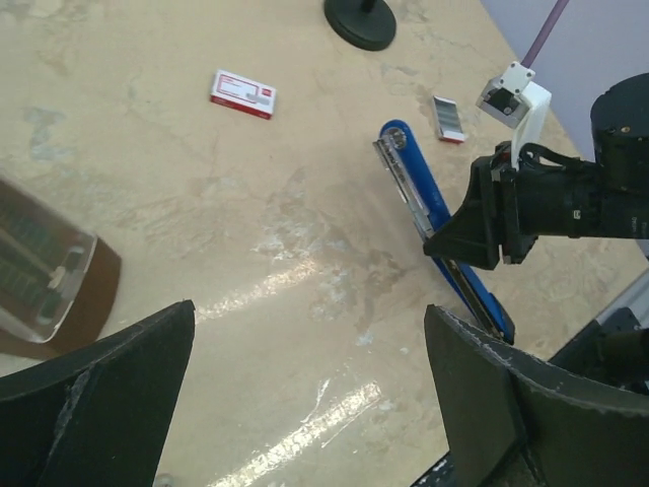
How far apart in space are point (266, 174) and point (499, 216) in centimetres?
23.8

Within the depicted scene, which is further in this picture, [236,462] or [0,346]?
[236,462]

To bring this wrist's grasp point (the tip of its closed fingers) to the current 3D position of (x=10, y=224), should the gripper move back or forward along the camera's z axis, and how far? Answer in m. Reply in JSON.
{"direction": "forward", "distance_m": 0.047}

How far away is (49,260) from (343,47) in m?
0.461

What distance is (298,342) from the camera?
0.376 m

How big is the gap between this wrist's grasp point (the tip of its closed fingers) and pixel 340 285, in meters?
0.268

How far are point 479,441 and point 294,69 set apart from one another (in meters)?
0.490

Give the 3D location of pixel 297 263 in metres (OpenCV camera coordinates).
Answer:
(-0.034, 0.017, 0.405)

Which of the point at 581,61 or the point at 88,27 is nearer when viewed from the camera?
the point at 88,27

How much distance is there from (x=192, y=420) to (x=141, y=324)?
0.242 meters

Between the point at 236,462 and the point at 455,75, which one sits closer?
the point at 236,462

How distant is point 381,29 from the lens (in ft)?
1.867

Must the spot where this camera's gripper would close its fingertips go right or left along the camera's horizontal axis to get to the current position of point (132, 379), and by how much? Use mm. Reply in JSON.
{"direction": "left", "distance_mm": 42}

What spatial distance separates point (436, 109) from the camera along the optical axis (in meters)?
0.566

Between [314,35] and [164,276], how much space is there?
38.4 cm

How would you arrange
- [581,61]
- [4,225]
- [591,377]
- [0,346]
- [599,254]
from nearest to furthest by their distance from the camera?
1. [4,225]
2. [0,346]
3. [591,377]
4. [599,254]
5. [581,61]

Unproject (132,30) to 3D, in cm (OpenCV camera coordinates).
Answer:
(-21.5, -23.3, 42.3)

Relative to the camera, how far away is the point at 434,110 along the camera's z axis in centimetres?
57.0

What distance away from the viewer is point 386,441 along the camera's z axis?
37.7cm

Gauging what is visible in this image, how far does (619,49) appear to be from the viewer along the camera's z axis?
2.059ft

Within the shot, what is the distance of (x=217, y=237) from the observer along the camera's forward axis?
1.248ft

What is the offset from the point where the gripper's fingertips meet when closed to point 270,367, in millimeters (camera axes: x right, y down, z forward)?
(-47, 85, 210)

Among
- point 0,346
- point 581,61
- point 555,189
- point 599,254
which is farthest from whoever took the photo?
point 581,61

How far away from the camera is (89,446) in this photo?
0.270 feet

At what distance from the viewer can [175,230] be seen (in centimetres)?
36.7

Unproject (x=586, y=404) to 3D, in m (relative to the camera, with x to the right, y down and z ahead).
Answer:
(0.040, 0.025, 0.061)

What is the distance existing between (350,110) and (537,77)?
45.1 cm
